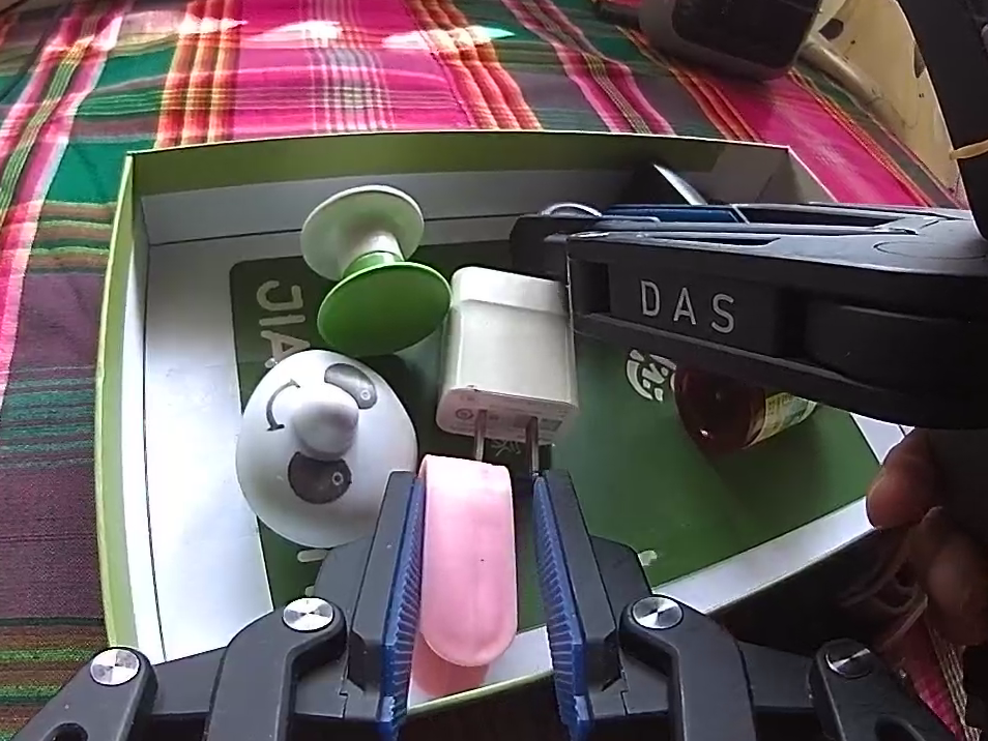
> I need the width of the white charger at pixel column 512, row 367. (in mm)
32
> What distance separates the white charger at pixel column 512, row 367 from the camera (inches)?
5.8
